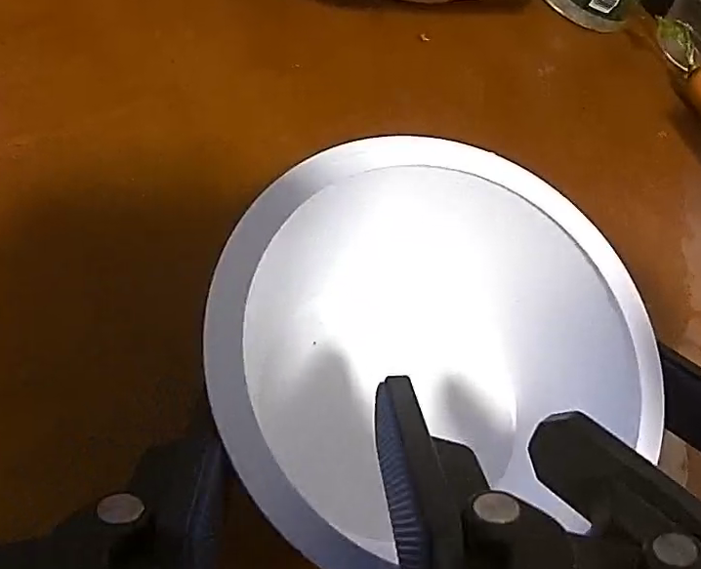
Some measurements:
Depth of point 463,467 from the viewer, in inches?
The camera is 3.7 inches from point 463,467.
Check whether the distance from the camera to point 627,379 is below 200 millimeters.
yep
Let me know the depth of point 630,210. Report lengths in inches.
It's roughly 9.8 inches from the lens.
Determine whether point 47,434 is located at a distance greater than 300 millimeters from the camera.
nope
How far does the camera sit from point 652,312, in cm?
Roughly 22.2 centimeters.
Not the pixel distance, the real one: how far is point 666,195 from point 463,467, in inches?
I'd say 9.0 inches.
